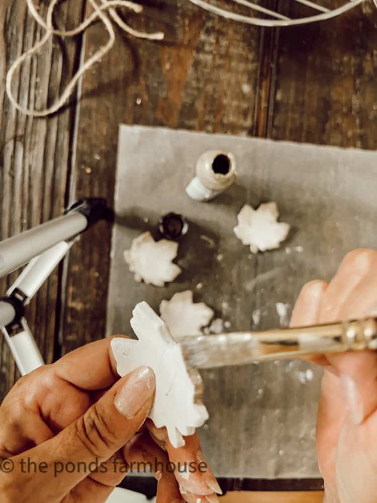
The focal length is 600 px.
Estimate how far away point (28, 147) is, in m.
0.43
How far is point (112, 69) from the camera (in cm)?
43.6
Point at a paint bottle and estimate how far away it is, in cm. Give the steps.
Location: (212, 175)
Edge pixels: (193, 198), (229, 153)
Apparent span = sqrt((229 - 193)^2 + (198 - 153)^2) = 58 px
Physical span: about 3.8 cm
Depth = focal length * physical span / apparent span = 600 * 3.8 / 58 = 39.3 cm
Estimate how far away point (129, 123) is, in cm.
43.7
